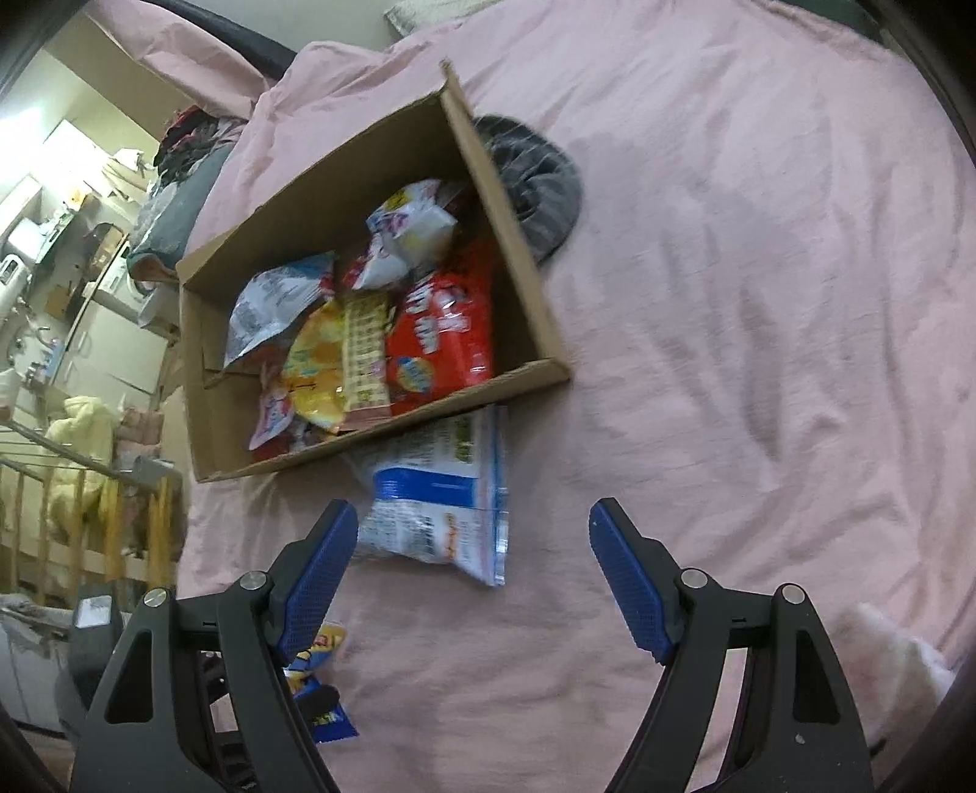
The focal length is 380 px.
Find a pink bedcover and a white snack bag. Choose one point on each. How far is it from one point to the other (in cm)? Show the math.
Pink bedcover: pixel (760, 287), depth ≈ 17.6 cm
White snack bag: pixel (438, 507), depth ≈ 18.4 cm
Gap across the image ≈ 23.5 cm
Depth gap = 18.4 − 17.6 = 0.8 cm
Total distance = √(gap across the image² + depth gap²) = √(23.5² + 0.8²) = 23.5 cm
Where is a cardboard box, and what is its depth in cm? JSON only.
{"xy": [428, 138], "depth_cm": 20.2}
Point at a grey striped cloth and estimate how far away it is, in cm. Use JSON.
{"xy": [543, 185], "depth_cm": 24.6}
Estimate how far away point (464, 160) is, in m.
0.230
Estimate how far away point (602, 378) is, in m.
0.215
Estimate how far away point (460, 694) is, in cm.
17.5
